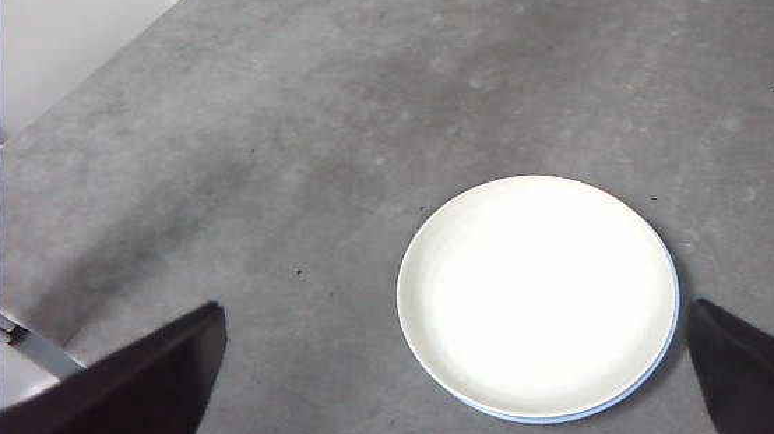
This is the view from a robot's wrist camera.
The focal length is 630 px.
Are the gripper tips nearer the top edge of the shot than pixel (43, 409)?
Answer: Yes
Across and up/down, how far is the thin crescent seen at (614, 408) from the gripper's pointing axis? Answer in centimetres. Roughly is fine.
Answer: Right: 11 centimetres; down: 24 centimetres
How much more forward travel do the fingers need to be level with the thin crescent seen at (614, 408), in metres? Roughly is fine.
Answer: 0.24 metres
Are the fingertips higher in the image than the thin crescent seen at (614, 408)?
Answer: Yes
